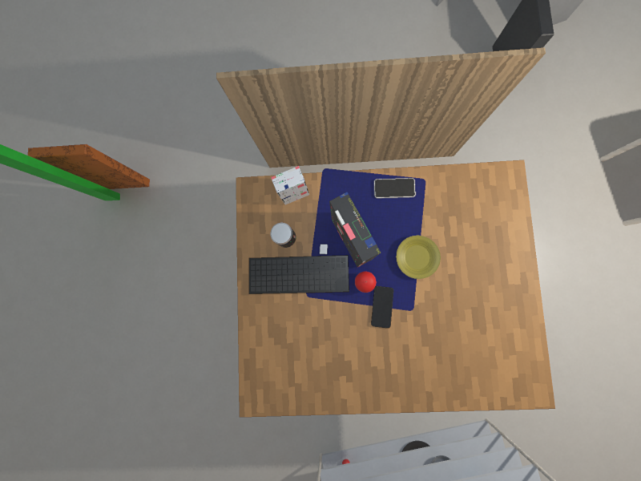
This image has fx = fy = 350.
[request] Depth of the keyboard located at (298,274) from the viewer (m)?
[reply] Roughly 1.23 meters
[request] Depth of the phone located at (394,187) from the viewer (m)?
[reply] Roughly 1.25 meters
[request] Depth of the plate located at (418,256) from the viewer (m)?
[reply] Roughly 1.22 meters
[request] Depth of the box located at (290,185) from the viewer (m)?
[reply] Roughly 1.11 meters
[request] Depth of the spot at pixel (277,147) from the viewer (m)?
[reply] Roughly 1.77 meters
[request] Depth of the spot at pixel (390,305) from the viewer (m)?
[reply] Roughly 1.20 meters
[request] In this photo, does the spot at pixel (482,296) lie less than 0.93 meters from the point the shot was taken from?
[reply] No
